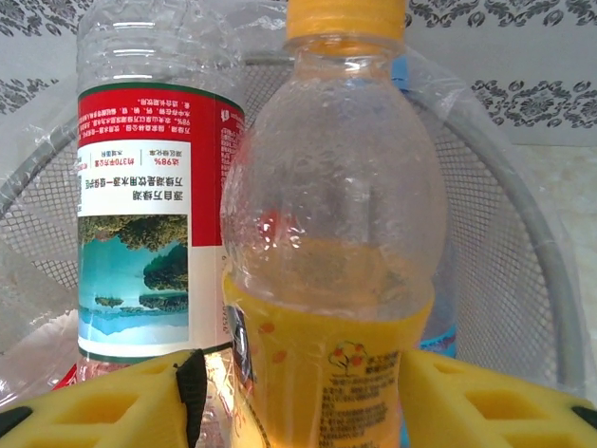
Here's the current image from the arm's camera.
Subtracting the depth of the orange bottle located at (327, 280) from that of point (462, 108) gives 0.060 m.
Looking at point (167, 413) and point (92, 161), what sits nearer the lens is point (167, 413).
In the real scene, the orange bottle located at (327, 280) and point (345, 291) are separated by 0.005 m, point to point.
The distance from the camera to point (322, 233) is 0.101 m.
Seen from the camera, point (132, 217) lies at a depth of 0.121 m.
